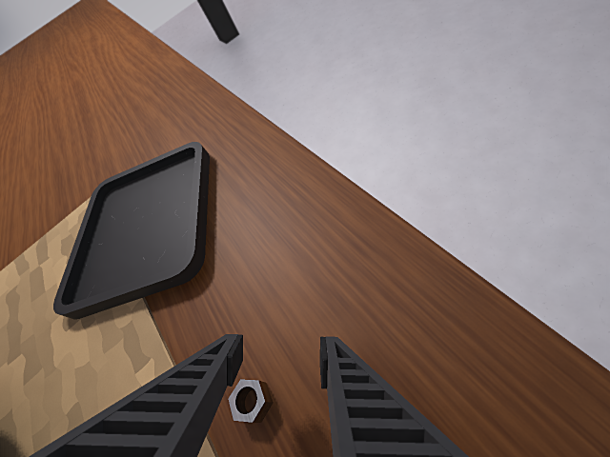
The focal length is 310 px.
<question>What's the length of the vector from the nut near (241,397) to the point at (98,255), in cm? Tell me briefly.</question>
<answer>That's roughly 16.5 cm.</answer>
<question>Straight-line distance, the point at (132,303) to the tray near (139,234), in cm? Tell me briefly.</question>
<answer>Just about 5.4 cm.</answer>
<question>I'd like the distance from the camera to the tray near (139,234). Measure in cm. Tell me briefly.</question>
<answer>The camera is 22.8 cm from the tray near (139,234).</answer>
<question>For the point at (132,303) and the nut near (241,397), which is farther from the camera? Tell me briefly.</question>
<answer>the point at (132,303)</answer>
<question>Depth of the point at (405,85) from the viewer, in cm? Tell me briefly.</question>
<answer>The point at (405,85) sits about 159.7 cm away.</answer>
